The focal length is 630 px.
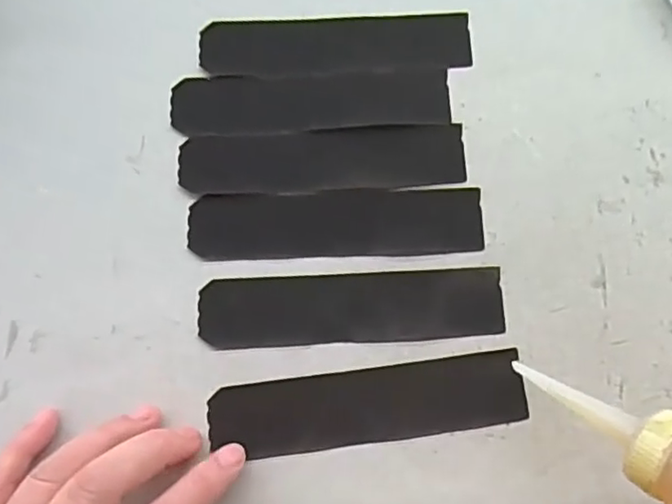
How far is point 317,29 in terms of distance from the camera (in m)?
0.332

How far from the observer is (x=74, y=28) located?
0.334 meters

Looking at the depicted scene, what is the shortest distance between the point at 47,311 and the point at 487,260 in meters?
0.208

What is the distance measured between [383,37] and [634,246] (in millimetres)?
165

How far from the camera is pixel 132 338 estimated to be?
28.9 cm

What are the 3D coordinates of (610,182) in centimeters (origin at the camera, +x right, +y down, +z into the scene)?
(13.7, -3.5, 31.5)

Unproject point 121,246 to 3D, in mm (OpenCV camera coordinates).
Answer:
(-102, -3, 300)

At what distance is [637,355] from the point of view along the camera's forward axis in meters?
0.292

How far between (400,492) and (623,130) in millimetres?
212

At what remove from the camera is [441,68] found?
0.330 meters

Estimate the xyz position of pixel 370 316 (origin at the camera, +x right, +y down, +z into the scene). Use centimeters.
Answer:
(1.6, 3.0, 29.2)

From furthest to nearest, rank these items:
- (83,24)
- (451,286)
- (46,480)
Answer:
(83,24) → (451,286) → (46,480)

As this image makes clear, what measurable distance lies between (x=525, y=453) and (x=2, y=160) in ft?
0.932

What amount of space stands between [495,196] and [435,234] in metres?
0.036

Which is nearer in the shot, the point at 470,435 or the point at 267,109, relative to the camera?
the point at 470,435

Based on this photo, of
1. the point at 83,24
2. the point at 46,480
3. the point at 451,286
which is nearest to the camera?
the point at 46,480

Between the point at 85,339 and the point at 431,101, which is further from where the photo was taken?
the point at 431,101

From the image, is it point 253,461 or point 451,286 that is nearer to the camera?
point 253,461

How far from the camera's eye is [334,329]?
11.40 inches

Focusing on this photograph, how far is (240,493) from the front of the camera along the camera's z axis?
0.874ft

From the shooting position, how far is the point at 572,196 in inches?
12.33

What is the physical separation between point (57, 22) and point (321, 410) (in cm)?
24.4

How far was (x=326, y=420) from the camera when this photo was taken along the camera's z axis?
10.99 inches
